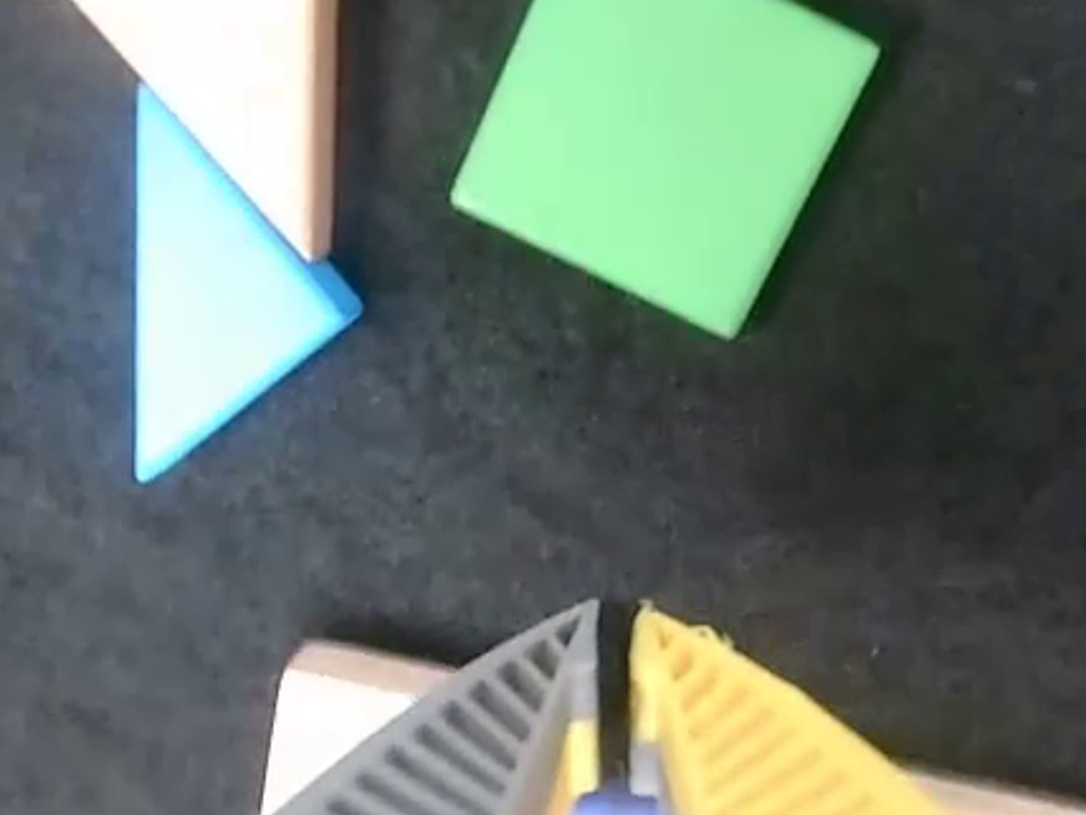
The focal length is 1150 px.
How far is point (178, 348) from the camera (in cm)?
12.1
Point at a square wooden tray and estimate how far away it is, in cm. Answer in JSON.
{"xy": [348, 694], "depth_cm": 13.2}
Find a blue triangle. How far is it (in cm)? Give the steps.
Location: (208, 310)
Endpoints: (135, 283), (348, 283)
Span in the image = 348 - 135 = 213 px
Real span ~ 2.1 cm
Distance = focal length * real span / span in the image = 1150 * 2.1 / 213 = 11.3 cm
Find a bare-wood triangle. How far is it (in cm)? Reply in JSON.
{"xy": [224, 29], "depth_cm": 10.6}
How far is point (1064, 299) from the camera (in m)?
0.117
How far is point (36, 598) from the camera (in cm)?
13.6
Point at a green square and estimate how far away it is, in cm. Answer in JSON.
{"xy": [664, 117], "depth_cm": 10.8}
